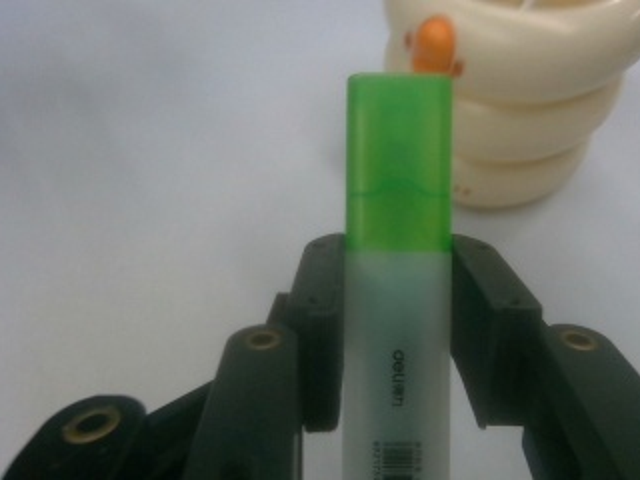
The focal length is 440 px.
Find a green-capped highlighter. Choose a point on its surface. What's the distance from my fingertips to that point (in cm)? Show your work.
Where the fingertips would meet: pixel (391, 265), depth ≈ 11.2 cm
Green-capped highlighter: pixel (401, 105), depth ≈ 7.9 cm
Ahead = object depth - fingertip depth = 7.9 - 11.2 = -3.3 cm
Right of the fingertips ≈ -0.1 cm
Down from the fingertips ≈ -3.1 cm
Total distance = √(ahead² + right² + down²) = √((-3.3)² + (-0.1)² + (-3.1)²) = 4.5 cm
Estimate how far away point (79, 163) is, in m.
0.245
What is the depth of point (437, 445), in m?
0.080
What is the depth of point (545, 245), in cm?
20.5
